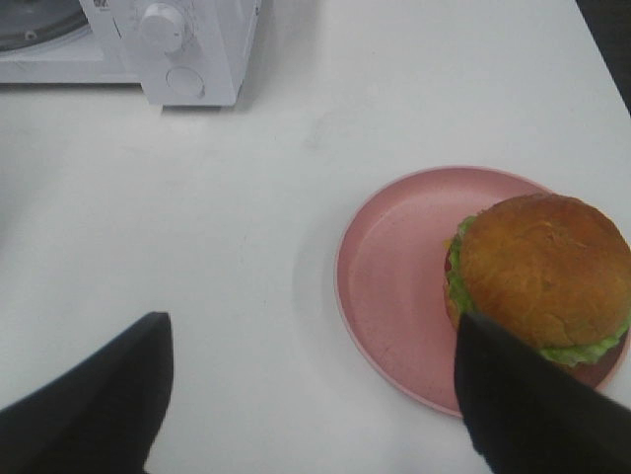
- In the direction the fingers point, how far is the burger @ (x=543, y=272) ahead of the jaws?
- 153 millimetres
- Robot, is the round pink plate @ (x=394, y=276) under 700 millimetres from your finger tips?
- yes
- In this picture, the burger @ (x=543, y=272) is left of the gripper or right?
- right
